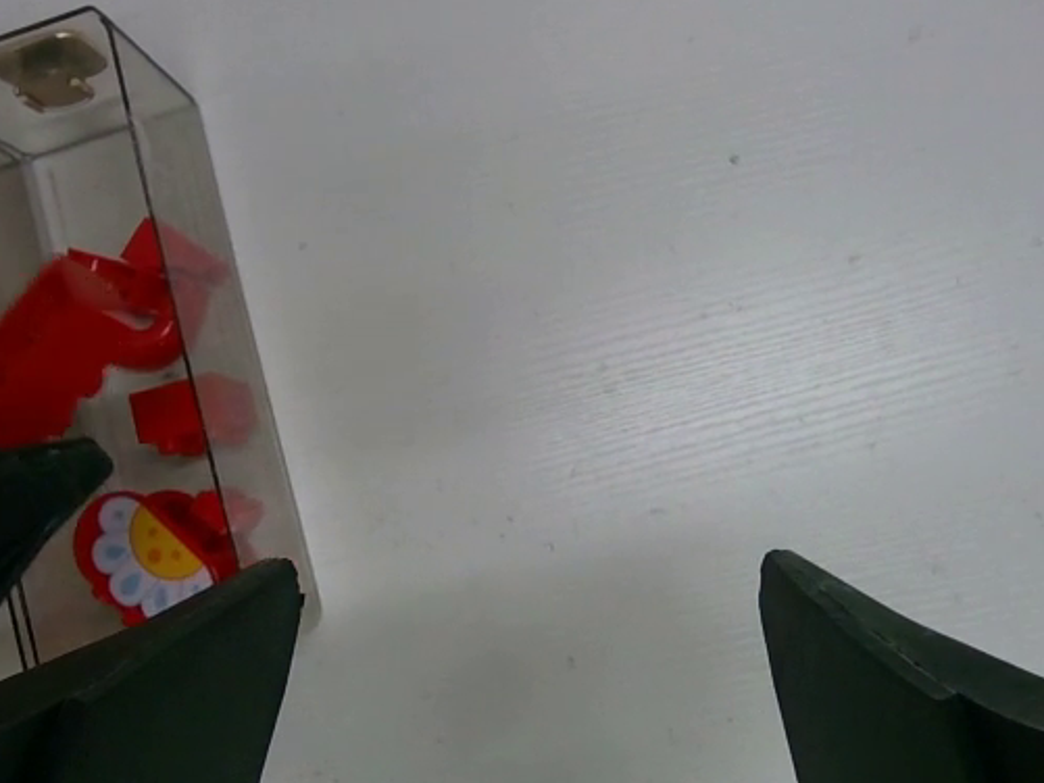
Input: With the gripper opened to 0.04 meters, will the red lego located at <165, 413> fit between the fingers?
Output: yes
Input: Please tell me how long the red lego located at <165, 413> is.
Output: 0.045 meters
Input: the depth at the red lego located at <165, 413>?
Output: 0.314 meters
